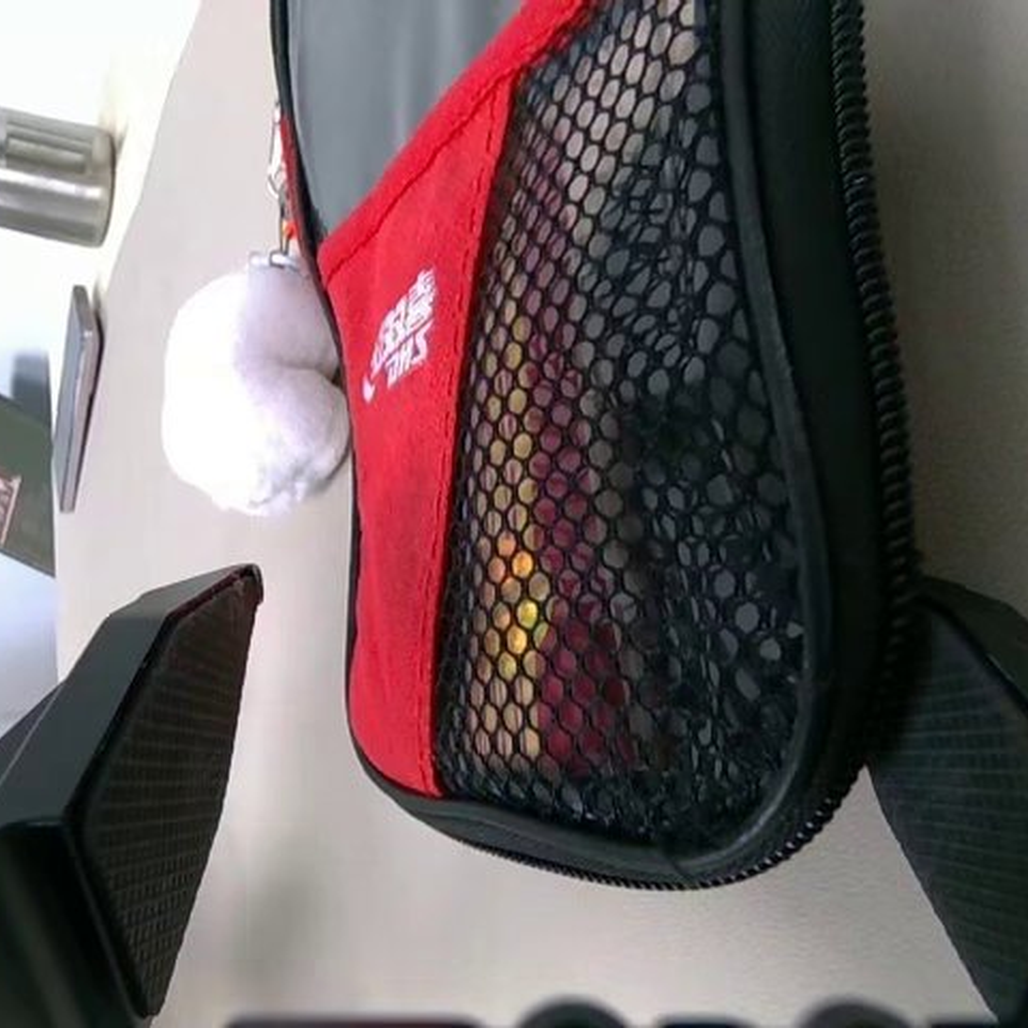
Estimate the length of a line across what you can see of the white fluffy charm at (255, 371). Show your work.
Real span ≈ 7.6 cm
Endpoints: (255, 260), (255, 512)
Span in the image = 512 - 260 = 252 px
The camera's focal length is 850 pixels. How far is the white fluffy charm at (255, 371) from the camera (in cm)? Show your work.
Distance from the camera = focal length × real span / span in the image = 850 × 7.6 / 252 = 25.6 cm
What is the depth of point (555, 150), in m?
0.114
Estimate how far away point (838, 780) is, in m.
0.082
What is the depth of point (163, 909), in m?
0.073
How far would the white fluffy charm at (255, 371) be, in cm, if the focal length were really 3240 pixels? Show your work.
Distance from the camera = focal length × real span / span in the image = 3240 × 7.6 / 252 = 97.7 cm
